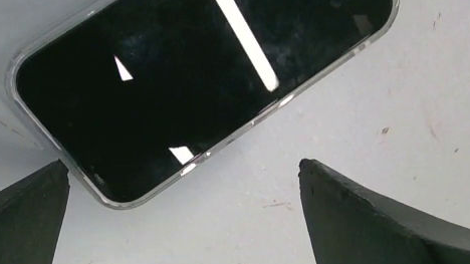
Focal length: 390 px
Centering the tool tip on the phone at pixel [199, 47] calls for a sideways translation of 5 mm to the right.
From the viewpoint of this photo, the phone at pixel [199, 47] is 144 mm away.
